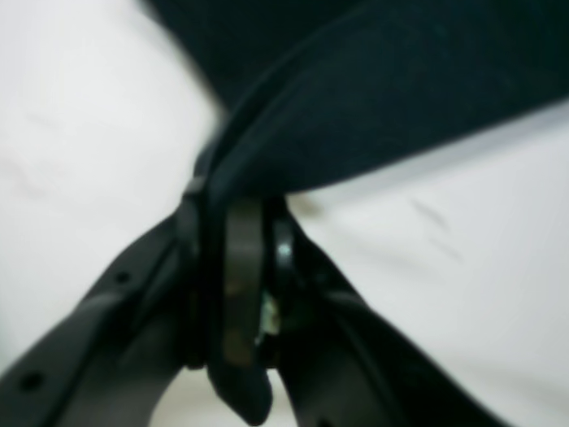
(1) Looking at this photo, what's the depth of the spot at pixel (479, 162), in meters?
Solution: 0.196 meters, roughly.
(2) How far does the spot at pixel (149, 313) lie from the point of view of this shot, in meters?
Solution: It's about 0.076 meters away.
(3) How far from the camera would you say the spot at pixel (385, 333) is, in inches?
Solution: I'd say 2.9 inches.
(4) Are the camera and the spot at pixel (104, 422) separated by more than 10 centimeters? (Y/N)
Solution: N
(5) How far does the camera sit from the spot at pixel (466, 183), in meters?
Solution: Somewhere near 0.200 meters.
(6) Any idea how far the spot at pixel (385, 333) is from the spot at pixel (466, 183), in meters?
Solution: Roughly 0.145 meters.
